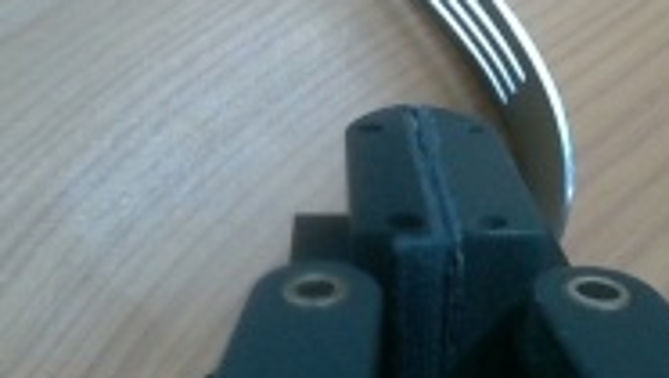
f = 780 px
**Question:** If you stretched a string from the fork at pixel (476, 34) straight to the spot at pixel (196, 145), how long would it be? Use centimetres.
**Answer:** 5.0 centimetres

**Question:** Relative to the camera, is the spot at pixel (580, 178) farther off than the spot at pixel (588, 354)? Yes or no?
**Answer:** yes

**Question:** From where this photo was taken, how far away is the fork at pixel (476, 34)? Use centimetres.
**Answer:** 13.1 centimetres

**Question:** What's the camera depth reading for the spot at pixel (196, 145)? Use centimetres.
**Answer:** 11.8 centimetres

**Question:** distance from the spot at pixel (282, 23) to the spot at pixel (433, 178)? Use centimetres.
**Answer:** 4.6 centimetres

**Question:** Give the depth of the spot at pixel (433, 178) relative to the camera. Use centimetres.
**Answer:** 9.2 centimetres

